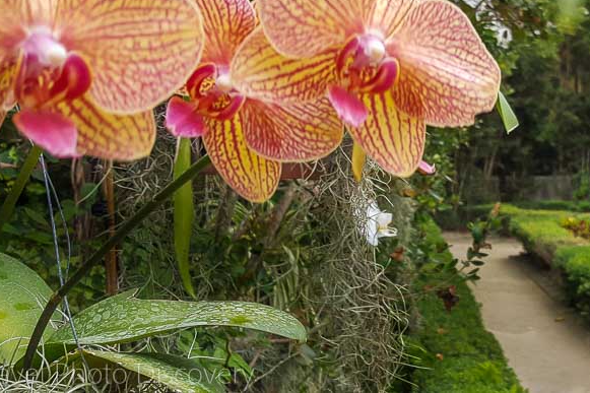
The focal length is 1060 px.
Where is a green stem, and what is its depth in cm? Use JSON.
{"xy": [104, 251], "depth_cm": 43.3}
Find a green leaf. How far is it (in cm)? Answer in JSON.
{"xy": [170, 320], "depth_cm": 48.4}
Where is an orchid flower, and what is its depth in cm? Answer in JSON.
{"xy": [365, 44], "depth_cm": 36.5}
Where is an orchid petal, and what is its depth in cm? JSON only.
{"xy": [128, 33], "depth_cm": 33.3}
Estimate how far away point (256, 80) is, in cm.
36.4
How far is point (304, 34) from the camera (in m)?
0.36
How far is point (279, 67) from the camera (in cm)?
36.8
